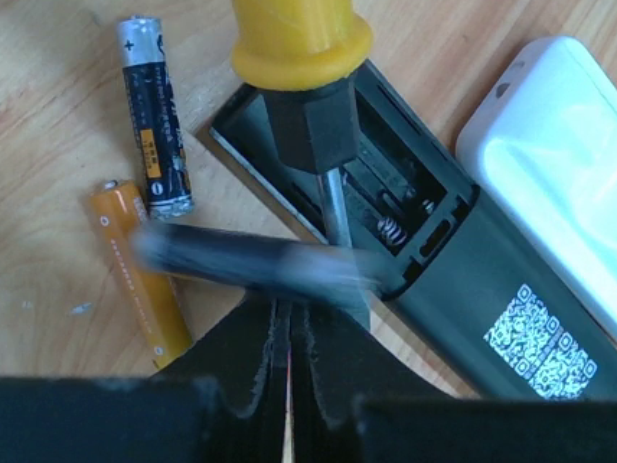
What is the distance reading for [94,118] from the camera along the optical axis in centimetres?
13.1

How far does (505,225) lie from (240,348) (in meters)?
0.098

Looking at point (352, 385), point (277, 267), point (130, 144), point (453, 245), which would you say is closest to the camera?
point (352, 385)

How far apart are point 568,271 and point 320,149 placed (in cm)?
11.0

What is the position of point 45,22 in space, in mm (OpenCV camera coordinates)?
(-54, -43, 124)

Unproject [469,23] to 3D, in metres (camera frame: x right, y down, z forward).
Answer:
(0.044, -0.057, 0.168)

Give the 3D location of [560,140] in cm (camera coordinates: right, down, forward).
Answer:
(6.5, -2.4, 16.1)

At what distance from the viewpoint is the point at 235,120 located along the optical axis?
13.7cm

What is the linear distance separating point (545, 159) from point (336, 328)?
9.0cm

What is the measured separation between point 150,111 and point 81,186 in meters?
0.022

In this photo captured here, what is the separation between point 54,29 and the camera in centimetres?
12.5

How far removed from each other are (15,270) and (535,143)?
0.127m

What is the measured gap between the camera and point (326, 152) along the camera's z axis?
0.093 metres

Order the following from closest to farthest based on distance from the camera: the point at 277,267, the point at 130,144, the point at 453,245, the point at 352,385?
the point at 352,385 → the point at 277,267 → the point at 130,144 → the point at 453,245

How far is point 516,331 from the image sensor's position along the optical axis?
169mm

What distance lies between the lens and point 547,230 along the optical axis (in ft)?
0.549

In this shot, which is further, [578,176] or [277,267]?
[578,176]

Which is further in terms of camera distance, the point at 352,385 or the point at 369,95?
the point at 369,95

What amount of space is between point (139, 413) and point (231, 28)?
0.401 feet

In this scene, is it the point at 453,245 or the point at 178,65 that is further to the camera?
the point at 453,245

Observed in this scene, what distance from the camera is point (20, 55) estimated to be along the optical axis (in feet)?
0.405

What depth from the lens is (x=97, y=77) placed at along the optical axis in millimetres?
130

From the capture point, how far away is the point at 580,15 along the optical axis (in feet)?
0.602
